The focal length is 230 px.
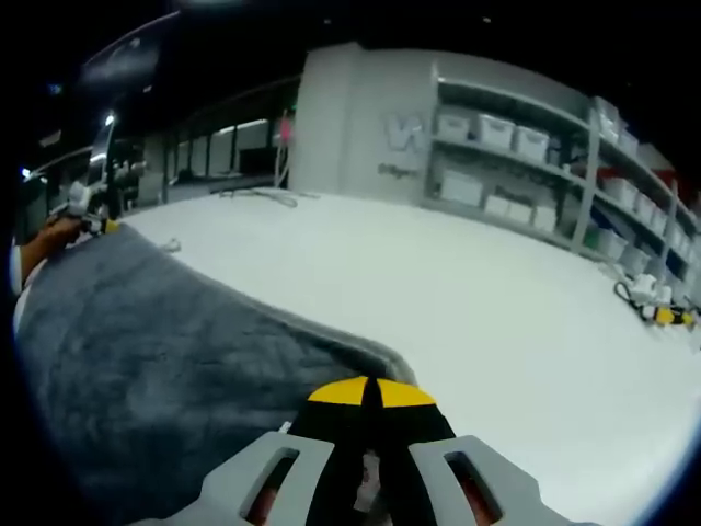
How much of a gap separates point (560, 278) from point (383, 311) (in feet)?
1.311

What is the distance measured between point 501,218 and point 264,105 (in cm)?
404.1

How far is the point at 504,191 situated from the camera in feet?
6.634

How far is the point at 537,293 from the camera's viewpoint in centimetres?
26.4

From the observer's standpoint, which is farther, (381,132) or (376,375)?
(381,132)

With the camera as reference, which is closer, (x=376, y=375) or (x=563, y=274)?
(x=376, y=375)

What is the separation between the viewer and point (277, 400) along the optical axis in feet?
0.331

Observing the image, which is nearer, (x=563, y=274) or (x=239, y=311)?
(x=239, y=311)

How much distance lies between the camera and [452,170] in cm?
215.3

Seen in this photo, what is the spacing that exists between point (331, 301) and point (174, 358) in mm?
135

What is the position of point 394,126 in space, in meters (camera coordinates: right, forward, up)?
(0.332, 2.188, 1.615)

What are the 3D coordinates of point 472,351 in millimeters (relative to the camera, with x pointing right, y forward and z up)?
(81, 155, -59)

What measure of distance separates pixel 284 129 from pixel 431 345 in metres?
2.939

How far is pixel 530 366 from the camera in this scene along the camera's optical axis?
137mm

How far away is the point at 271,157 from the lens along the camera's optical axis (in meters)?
2.856

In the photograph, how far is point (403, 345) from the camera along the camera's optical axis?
0.514 feet

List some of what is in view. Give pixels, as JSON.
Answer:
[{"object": "towel", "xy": [142, 328]}]

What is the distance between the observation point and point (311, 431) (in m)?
0.065
